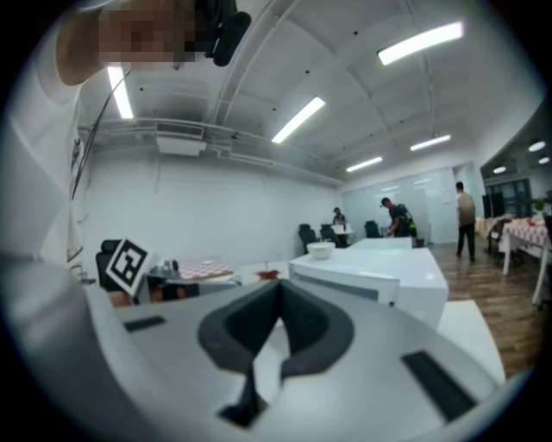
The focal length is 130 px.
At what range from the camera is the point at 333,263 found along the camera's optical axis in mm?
379

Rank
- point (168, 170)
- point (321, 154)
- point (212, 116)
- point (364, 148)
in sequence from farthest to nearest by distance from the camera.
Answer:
1. point (321, 154)
2. point (364, 148)
3. point (168, 170)
4. point (212, 116)

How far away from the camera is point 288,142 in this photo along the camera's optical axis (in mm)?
3797

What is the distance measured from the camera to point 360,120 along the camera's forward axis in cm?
271.4

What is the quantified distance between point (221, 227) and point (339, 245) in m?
3.19

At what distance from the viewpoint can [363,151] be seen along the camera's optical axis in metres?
4.09

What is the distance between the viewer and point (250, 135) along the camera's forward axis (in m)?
2.43

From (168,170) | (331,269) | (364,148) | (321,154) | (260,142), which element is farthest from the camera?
(321,154)

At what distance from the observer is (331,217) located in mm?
5082

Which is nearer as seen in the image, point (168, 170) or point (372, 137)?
point (168, 170)

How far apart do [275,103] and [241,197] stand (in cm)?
235.4

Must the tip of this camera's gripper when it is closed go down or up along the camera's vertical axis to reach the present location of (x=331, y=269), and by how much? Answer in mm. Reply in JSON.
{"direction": "down", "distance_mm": 90}

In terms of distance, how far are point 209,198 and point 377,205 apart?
18.371 ft

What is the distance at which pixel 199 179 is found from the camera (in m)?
2.76

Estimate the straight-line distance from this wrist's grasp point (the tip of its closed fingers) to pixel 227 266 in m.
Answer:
1.46

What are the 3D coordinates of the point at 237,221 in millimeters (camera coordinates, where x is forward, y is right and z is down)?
(3095, -1005, 88)

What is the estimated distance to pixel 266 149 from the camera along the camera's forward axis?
11.097 feet

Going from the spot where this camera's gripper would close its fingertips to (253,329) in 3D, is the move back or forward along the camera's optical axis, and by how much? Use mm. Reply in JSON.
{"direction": "back", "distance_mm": 36}

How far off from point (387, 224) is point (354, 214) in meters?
1.43

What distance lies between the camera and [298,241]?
3.98 meters

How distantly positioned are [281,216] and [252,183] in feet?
4.12

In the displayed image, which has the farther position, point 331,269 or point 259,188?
point 259,188

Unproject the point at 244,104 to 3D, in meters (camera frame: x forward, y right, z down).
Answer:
(2.185, -0.723, -2.411)

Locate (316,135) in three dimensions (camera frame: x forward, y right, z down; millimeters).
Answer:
(3504, 1173, -2534)

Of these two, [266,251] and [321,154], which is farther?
[321,154]

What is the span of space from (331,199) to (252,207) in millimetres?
3565

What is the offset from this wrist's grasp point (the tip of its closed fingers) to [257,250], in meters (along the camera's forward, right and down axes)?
(3.128, -0.534, 0.789)
